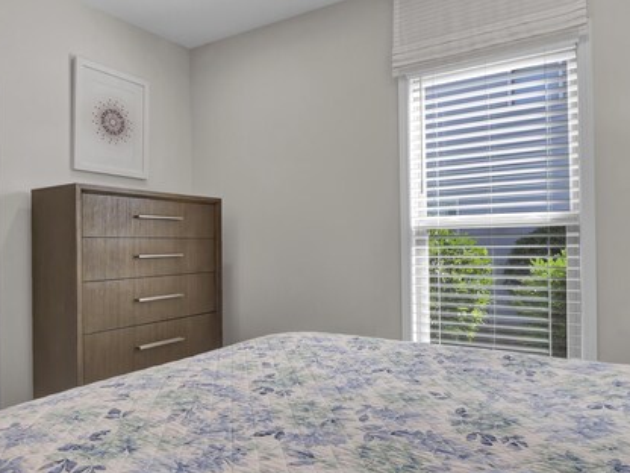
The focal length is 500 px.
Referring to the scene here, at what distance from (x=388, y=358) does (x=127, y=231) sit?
1820 mm

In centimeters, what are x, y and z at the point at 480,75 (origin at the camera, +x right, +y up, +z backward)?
(92, 89, -277)

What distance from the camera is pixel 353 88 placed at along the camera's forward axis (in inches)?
124

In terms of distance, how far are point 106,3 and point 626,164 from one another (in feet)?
10.2

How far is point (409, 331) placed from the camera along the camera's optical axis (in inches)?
114

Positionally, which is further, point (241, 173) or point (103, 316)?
point (241, 173)

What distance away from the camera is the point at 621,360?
2.34m

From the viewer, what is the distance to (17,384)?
9.20 ft

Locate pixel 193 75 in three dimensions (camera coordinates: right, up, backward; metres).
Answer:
(-0.94, 1.24, -3.93)

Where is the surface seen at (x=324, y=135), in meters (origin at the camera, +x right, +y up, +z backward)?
(0.07, 0.65, -3.25)

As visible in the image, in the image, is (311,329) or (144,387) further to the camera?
(311,329)

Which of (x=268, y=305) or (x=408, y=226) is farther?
(x=268, y=305)

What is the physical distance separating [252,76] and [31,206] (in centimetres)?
168

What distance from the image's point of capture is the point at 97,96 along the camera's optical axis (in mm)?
3262

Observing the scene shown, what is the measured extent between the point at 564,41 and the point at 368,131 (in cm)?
113

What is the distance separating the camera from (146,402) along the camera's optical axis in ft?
3.91

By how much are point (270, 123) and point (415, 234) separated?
131 cm

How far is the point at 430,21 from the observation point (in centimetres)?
288

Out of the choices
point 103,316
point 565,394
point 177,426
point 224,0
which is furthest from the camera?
point 224,0

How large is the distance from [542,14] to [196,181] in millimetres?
2562

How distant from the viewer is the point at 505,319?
266 cm

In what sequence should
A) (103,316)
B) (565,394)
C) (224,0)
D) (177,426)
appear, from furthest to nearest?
(224,0) > (103,316) > (565,394) > (177,426)

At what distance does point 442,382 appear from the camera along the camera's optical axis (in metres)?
1.36
